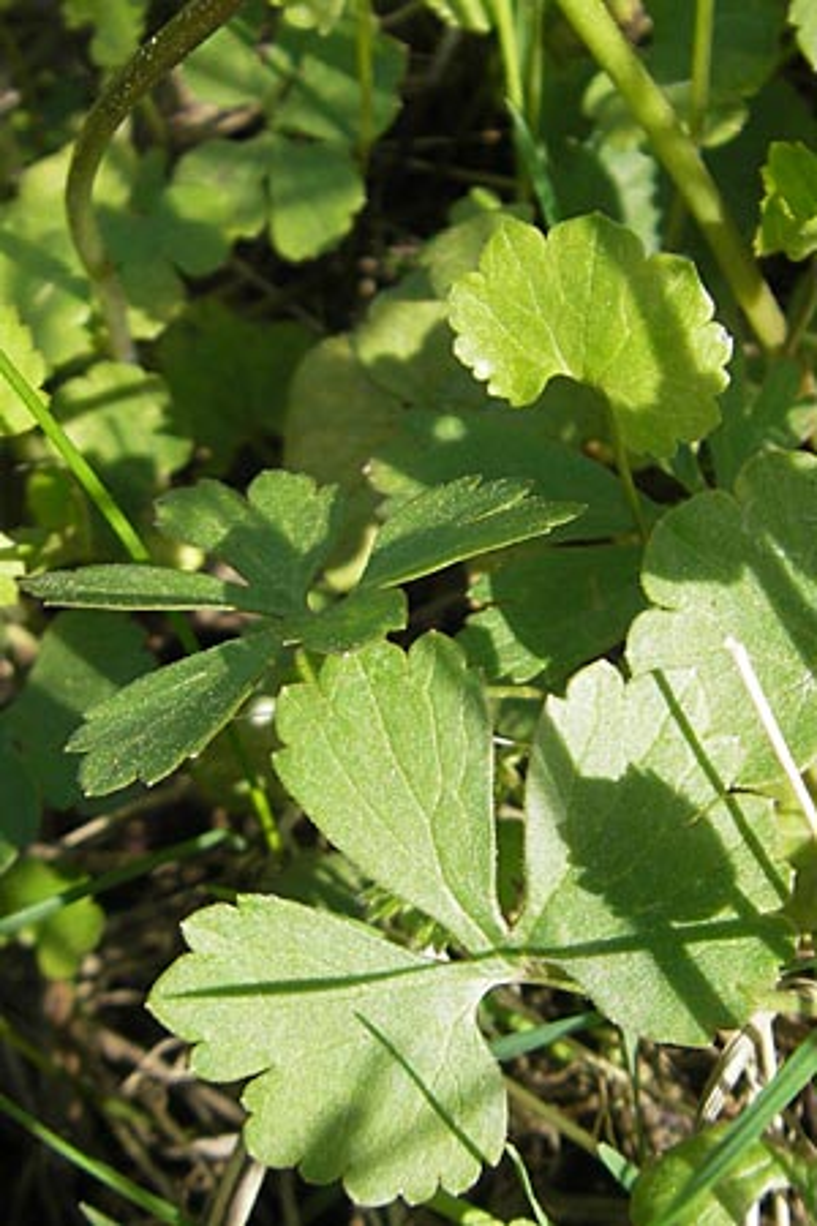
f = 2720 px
the thin stalk at pixel column 627, row 478 z-depth = 10.9 in
the green leaf at pixel column 649, row 859 distance to camera = 9.9 in
true distance the green leaf at pixel column 649, row 859 to the thin stalk at pixel column 627, row 478 = 1.8 in
the sunlit leaf at pixel column 595, row 328 depth value = 10.4 in
